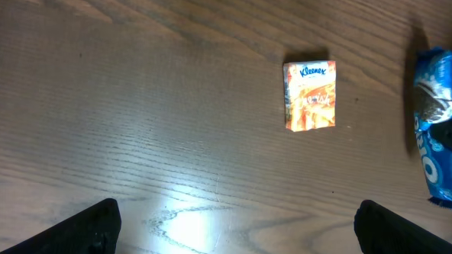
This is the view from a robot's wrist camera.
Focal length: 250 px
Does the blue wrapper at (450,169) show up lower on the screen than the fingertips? No.
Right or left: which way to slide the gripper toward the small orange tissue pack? Right, that's it.
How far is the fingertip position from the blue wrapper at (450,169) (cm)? 30.5 cm in a straight line.
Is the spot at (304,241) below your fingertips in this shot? Yes.
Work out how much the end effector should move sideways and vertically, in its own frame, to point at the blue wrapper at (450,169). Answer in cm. Move 24.4 cm to the right and 9.5 cm down.
